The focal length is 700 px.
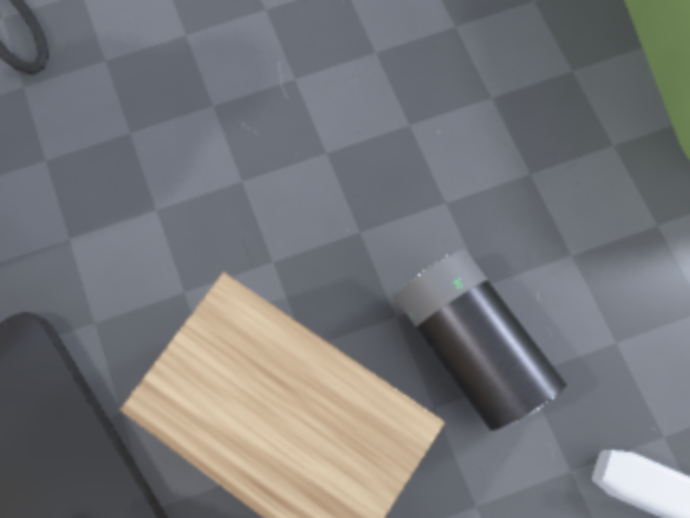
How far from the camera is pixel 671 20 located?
26.1 centimetres

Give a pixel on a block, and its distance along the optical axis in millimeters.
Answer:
(283, 421), 172 millimeters

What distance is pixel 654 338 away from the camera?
0.24 m

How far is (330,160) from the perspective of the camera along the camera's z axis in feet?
0.82

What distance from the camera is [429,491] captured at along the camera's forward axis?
0.716 feet

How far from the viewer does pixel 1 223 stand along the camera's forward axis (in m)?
0.23

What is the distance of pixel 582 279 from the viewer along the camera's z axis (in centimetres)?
24.7

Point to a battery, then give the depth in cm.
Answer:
(480, 340), 20.9 cm

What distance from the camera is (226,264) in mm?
233

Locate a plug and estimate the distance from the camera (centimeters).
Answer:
[671, 495], 21.7 centimeters

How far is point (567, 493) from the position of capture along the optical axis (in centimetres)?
22.4
